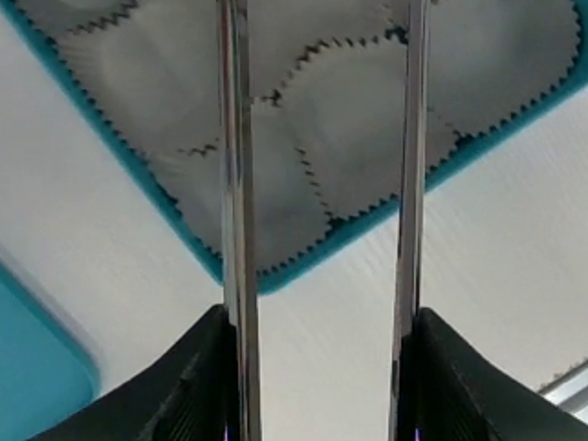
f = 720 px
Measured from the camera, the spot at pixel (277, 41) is 11.8 in away.
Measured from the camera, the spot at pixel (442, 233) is 13.5 in away.
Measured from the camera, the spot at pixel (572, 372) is 14.4 in away.
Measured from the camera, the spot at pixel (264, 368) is 14.3 in away.
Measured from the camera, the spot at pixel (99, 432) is 3.4 in away.
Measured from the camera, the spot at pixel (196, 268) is 13.7 in away.
